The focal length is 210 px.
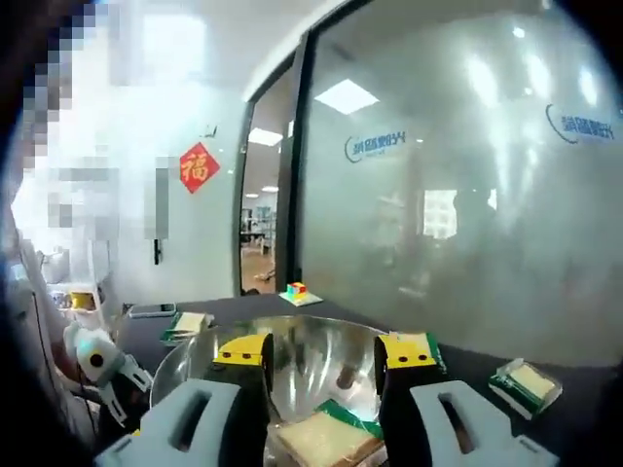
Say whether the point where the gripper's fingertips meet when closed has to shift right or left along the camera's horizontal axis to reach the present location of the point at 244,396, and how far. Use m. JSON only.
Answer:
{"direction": "left", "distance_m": 0.038}

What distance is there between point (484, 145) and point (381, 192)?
12.71 inches

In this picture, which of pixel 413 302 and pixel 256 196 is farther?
pixel 256 196

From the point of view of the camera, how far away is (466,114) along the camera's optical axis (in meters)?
0.33

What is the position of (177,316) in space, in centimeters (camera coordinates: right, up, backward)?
(-36.5, -19.9, -40.4)

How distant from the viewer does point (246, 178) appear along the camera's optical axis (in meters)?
1.59

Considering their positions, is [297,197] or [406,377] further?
[297,197]

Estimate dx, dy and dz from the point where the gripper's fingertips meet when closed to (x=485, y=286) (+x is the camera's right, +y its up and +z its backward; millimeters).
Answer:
(349, -50, -210)

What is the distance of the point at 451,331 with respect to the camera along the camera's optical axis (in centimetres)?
39.4

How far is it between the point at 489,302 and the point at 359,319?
1.187 feet

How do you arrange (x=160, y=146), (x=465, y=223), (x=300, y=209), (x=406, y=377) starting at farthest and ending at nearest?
1. (x=160, y=146)
2. (x=300, y=209)
3. (x=465, y=223)
4. (x=406, y=377)

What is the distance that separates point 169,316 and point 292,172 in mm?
734

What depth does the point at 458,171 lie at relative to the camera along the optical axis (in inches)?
14.96

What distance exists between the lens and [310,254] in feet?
2.78

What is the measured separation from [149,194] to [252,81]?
1354 millimetres

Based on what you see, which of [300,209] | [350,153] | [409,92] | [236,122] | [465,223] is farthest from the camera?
[236,122]

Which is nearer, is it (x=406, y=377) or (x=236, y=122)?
(x=406, y=377)

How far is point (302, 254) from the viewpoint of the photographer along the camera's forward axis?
89.4 cm

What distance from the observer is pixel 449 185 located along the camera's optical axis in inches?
15.90

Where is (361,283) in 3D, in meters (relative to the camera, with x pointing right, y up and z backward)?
(0.128, -0.142, -0.632)

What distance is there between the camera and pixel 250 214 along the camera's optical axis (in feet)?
5.02

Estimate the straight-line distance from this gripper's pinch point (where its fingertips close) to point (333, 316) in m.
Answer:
0.48

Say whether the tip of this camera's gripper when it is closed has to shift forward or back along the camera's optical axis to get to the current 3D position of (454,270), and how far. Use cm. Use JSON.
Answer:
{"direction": "forward", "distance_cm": 27.4}

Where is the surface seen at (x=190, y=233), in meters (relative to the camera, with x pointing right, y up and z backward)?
(-1.045, 0.046, -1.412)

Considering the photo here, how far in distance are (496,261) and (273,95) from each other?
1.66 meters

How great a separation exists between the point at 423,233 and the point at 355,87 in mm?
579

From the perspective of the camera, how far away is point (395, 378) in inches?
2.48
